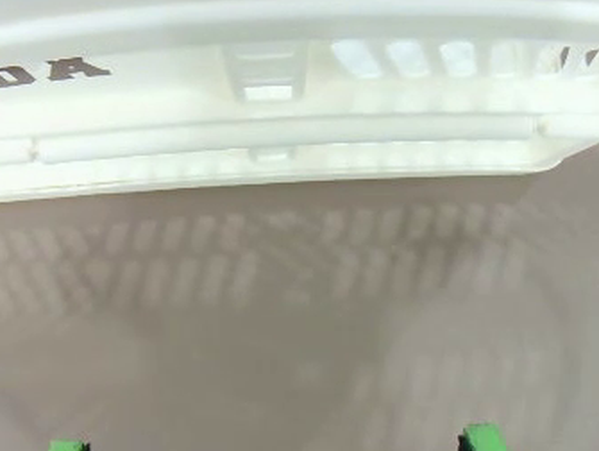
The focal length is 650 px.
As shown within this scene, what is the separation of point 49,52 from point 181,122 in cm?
6.5

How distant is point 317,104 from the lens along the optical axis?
15.1cm

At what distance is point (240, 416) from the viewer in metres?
0.242

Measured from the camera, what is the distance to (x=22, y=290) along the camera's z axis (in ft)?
0.800

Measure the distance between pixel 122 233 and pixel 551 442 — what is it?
19.4 centimetres

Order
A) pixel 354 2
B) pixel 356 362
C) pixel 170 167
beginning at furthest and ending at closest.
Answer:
1. pixel 356 362
2. pixel 170 167
3. pixel 354 2

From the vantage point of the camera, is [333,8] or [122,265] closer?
[333,8]

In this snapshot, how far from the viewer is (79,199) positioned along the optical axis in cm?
24.9

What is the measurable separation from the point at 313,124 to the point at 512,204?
0.415 feet

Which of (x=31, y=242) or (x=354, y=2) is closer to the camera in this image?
(x=354, y=2)

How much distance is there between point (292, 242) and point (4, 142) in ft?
0.401

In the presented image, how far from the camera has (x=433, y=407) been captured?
24.4 cm

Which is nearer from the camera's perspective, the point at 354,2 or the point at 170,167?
the point at 354,2

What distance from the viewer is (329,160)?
0.226m

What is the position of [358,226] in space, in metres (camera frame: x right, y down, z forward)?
(0.023, 0.000, 0.250)

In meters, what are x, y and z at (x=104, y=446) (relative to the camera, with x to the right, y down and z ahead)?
(-0.077, 0.087, 0.239)

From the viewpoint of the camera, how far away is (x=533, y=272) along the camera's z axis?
25.0 centimetres

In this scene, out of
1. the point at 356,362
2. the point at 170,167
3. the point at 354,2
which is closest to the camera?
the point at 354,2

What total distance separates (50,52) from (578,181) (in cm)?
22.5

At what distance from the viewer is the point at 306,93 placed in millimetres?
147

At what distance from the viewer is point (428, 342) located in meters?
0.246

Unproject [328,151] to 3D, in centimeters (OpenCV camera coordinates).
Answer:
(1.0, -2.5, 21.4)

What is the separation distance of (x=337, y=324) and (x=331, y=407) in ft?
0.105
